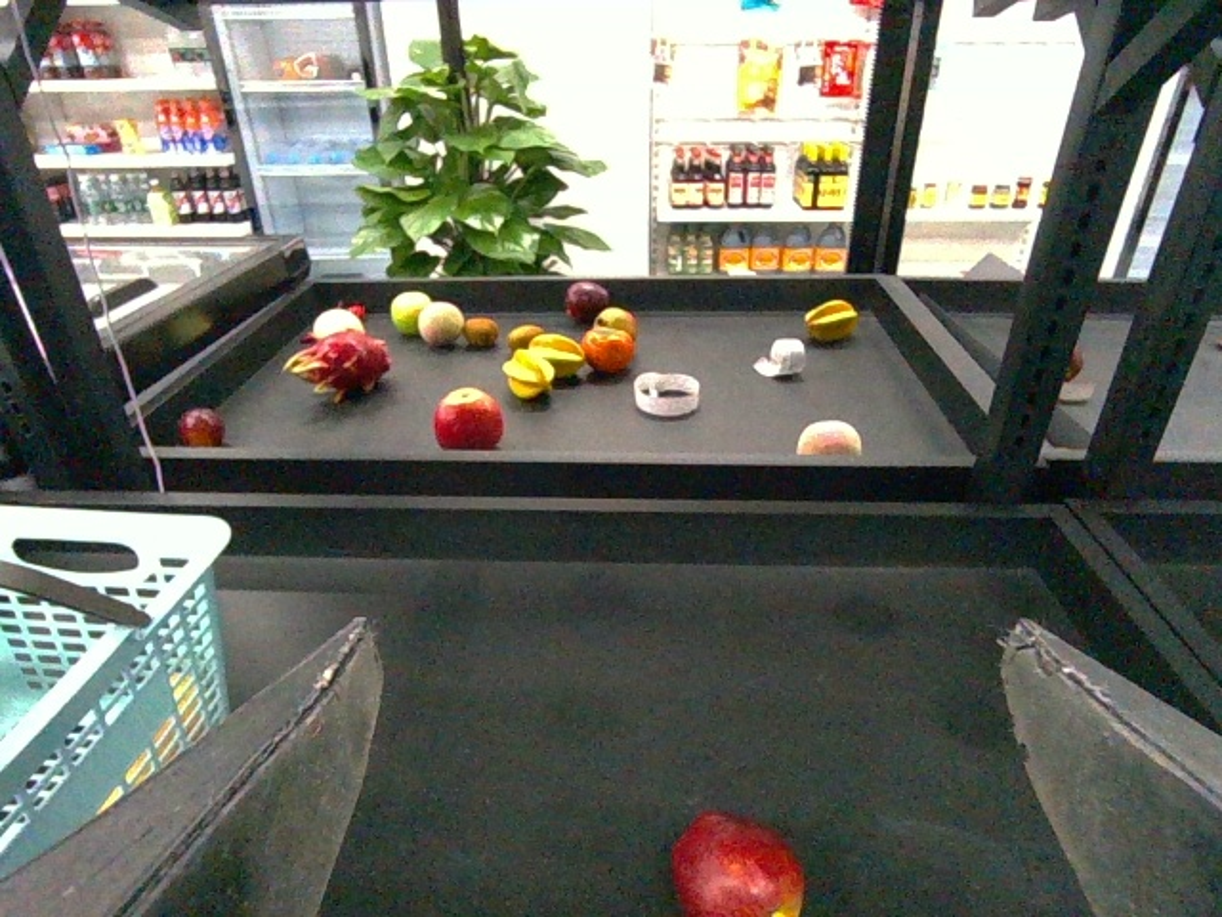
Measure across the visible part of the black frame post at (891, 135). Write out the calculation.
Real size ~ 11.8 cm
Opposite edges: (866, 131), (918, 140)
Size in pixels = sqrt((918 - 866)**2 + (140 - 131)**2) = 53 px
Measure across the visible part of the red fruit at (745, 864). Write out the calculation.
Real size ~ 8.1 cm
Opposite edges: (673, 864), (799, 864)
Size in pixels = 799 - 673 = 126 px
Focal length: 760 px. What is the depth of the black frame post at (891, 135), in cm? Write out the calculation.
Depth = focal length * real size / size in pixels = 760 * 11.8 / 53 = 169.2 cm
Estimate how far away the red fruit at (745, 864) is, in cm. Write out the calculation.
Depth = focal length * real size / size in pixels = 760 * 8.1 / 126 = 48.9 cm
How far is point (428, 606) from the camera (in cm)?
77.6
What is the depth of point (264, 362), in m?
1.330
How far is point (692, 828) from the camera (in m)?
0.519
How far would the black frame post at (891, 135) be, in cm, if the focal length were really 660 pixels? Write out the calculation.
Depth = focal length * real size / size in pixels = 660 * 11.8 / 53 = 146.9 cm
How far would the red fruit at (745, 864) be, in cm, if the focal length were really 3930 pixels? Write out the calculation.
Depth = focal length * real size / size in pixels = 3930 * 8.1 / 126 = 252.6 cm
